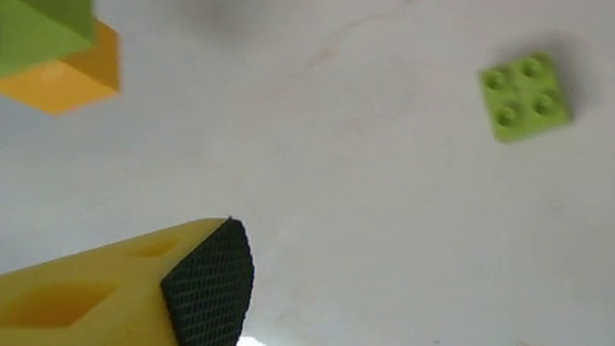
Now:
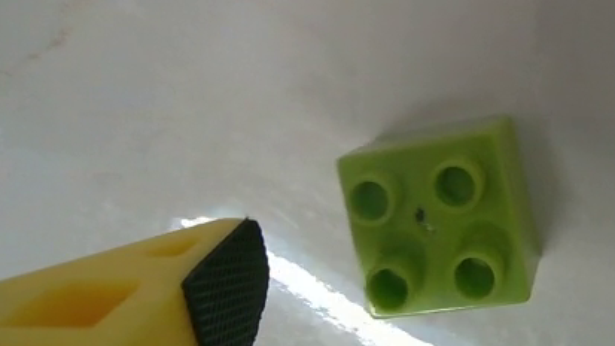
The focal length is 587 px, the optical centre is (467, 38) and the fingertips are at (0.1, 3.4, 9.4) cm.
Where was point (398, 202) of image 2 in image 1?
[506, 80]
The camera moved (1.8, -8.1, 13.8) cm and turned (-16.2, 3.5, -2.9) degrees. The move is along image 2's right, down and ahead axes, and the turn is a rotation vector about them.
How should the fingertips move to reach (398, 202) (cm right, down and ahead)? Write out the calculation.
Same point in image 1: (506, 80)
Lens distortion: small
With the camera's turn undone = (506, 80) rotated by (16.2, -3.5, 2.9) degrees = (472, -87)
Shift in y = -87 - 202 = -289 px
Pixels from centre = -87 - 38 = -125 px
Depth = (focal length * move down - pixels from centre * move ahead) / shift = (587 * (-8.1) - (-125) * 13.8) / (-289) = (-4754.7 - (-1725)) / (-289) = -3029.7 / (-289) = 10.5 cm
Right of the camera = (x - centre x) * depth / focal length = (398 - 467) * 10.5 / 587 = -1.2 cm
Down from the camera = (y - centre y) * depth / focal length = (202 - 38) * 10.5 / 587 = 2.9 cm
From the fingertips = (right, down, depth) - fingertips = (-1.2, 2.9, 10.5) - (0.1, 3.4, 9.4) = (-1.3, -0.5, 1.1) cm
Is that point where the fingertips would close? maybe
